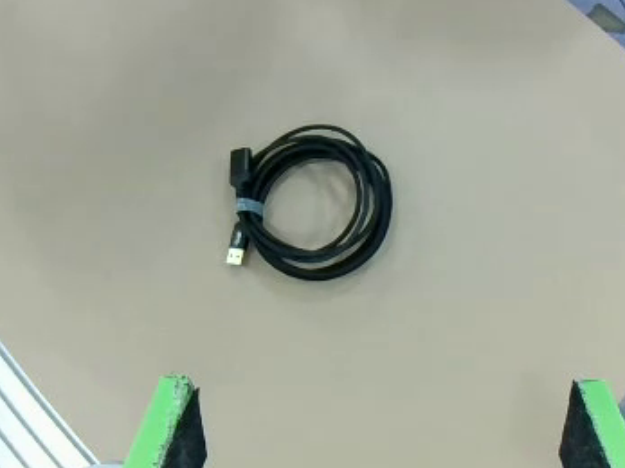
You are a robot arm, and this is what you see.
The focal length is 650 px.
Estimate, in the real 3D scene, the distance from point [236, 251] to point [512, 317]. Report lengths in millimetres. Roughly is fine. Best guess: 227 mm.
What's the depth to point [94, 242], in millimetres? Roughly is fine. 524 mm, roughly.
Distance, point [339, 0] to point [332, 71], in millimetres? Roughly is fine. Approximately 79 mm.
Give the depth of point [236, 251] relative to the camera. Report lengths in millimetres. Roughly is fine. Roughly 510 mm from the viewpoint.
What's the distance from my viewpoint to point [150, 294], in millimetres? Roughly is fine. About 511 mm.
Quick one: depth of point [332, 71], in millimetres? Roughly is fine. The camera is 569 mm from point [332, 71].
